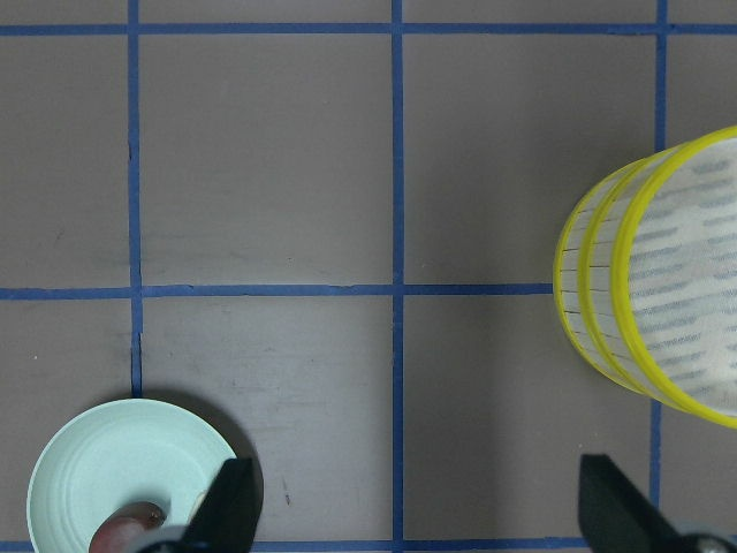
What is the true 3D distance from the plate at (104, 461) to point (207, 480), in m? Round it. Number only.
0.10
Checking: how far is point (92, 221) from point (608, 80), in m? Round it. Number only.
0.49
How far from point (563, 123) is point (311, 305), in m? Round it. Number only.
0.29
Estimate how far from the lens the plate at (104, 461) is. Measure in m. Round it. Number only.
0.49
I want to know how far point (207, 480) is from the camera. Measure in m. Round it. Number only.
0.49
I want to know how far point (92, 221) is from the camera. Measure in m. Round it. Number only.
0.49
